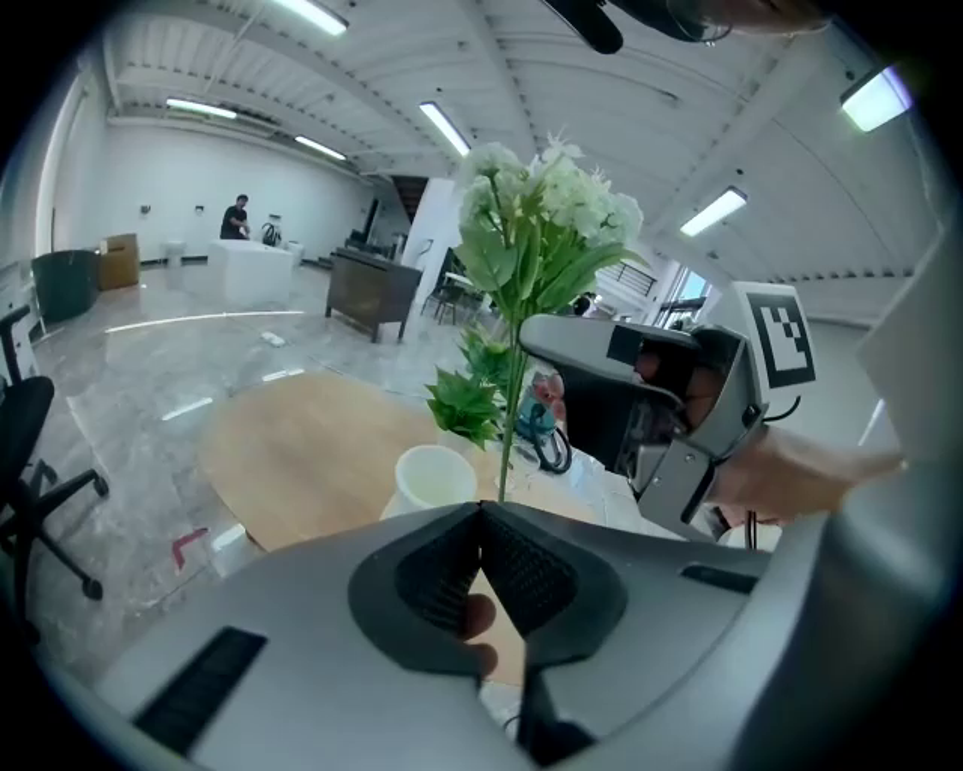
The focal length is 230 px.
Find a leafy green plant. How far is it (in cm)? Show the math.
Pixel: (462, 408)
Edge pixels: (428, 388), (496, 421)
Span in the image = sqrt((496 - 428)^2 + (421 - 388)^2) = 76 px
Actual span ≈ 15.7 cm
Distance = focal length * actual span / span in the image = 230 * 15.7 / 76 = 47.5 cm
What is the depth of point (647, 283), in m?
5.202
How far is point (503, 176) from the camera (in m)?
0.125
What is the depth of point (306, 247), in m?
3.904
